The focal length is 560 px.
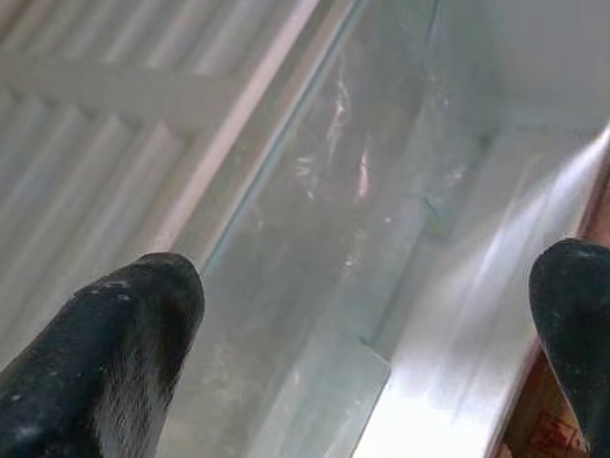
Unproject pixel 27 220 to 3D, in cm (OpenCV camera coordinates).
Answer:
(-12.7, -0.4, 26.1)

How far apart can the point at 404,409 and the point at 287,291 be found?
0.455 feet

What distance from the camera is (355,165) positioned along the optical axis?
1.049ft

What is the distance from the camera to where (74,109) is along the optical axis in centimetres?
29.1

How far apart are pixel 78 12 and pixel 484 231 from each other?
11.98 inches

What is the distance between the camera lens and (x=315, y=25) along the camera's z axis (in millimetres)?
244

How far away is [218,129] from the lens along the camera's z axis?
9.18 inches

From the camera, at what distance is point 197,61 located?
26.3cm

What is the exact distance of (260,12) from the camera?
258 mm

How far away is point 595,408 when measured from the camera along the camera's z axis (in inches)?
3.04

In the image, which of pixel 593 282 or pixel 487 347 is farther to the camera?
pixel 487 347

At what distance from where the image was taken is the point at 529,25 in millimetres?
372

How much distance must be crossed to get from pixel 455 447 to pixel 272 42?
0.886 ft

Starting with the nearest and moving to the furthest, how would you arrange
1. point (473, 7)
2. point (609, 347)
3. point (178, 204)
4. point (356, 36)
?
point (609, 347), point (178, 204), point (356, 36), point (473, 7)

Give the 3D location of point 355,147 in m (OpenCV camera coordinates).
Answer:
(0.028, -0.046, 0.313)

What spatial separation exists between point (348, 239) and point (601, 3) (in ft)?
0.695

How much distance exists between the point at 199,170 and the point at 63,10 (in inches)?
7.92

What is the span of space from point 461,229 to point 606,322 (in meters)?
0.350

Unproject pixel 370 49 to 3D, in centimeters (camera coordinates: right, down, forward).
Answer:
(3.4, -9.2, 28.9)

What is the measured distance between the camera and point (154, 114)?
0.845 ft

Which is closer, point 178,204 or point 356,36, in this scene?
point 178,204

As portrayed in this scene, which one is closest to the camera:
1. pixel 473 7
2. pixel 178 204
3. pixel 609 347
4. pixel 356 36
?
pixel 609 347

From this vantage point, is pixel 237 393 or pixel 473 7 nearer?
pixel 237 393
